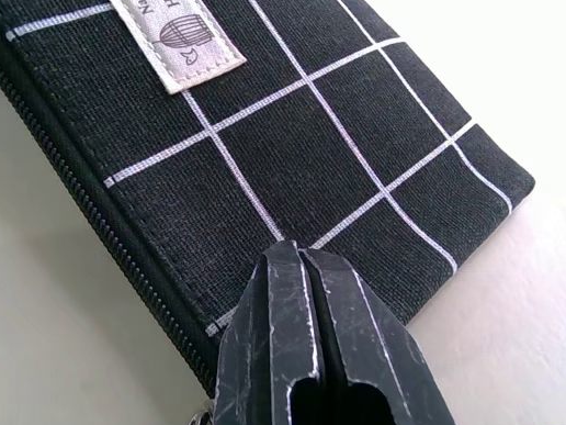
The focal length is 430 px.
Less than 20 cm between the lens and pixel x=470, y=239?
yes
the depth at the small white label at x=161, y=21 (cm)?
11.4 cm
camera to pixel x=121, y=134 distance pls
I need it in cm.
10.0 cm
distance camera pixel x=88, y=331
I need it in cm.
10.7 cm
